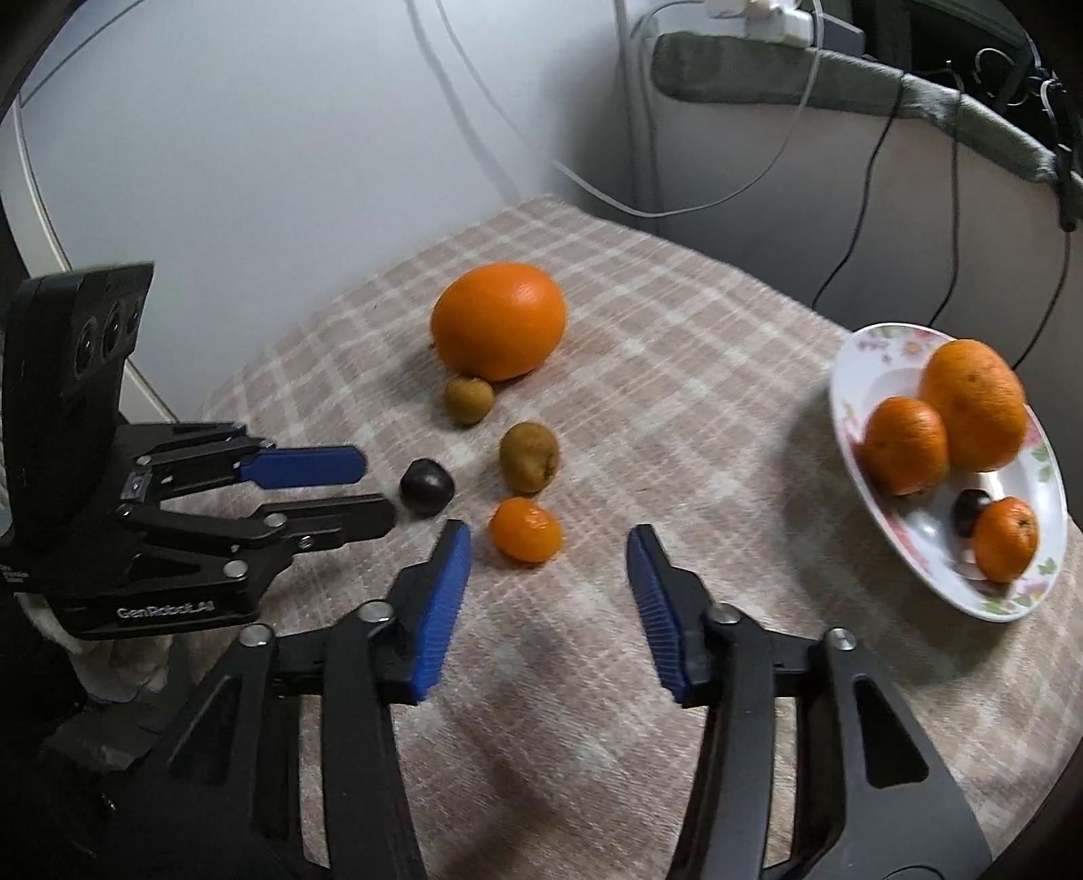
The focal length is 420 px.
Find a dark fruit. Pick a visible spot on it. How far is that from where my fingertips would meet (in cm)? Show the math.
Where the fingertips would meet: pixel (548, 543), depth ≈ 12.9 cm
Dark fruit: pixel (426, 487), depth ≈ 17.3 cm
Forward = object depth - fingertip depth = 17.3 - 12.9 = 4.4 cm
Right of the fingertips ≈ -5.2 cm
Down from the fingertips ≈ -1.1 cm
Straight-line distance = sqrt(forward^2 + right^2 + down^2) = sqrt(4.4^2 + (-5.2)^2 + (-1.1)^2) = 6.9 cm
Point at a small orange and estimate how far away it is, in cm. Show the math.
Pixel: (528, 533)
Edge pixels: (495, 512), (557, 552)
Apparent size = sqrt((557 - 495)^2 + (552 - 512)^2) = 74 px
True size ≈ 2.8 cm
Distance = focal length * true size / apparent size = 420 * 2.8 / 74 = 15.9 cm
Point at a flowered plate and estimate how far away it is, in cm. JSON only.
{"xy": [881, 361], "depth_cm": 17.1}
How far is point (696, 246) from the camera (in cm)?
46.1
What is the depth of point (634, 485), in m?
0.18
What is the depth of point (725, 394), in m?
0.20
